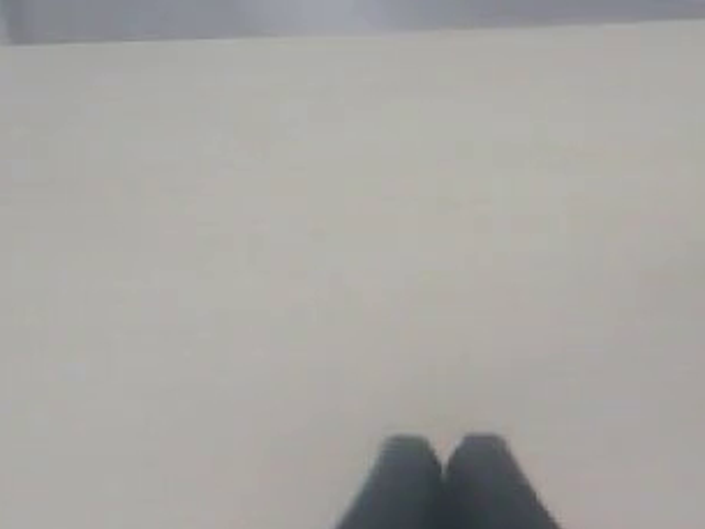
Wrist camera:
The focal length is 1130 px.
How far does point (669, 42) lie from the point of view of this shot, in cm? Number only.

65.9

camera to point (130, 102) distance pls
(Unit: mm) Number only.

627

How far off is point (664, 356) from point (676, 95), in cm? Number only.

23.0

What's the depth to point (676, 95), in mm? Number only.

600

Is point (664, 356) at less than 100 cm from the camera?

yes

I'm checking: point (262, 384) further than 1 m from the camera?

no

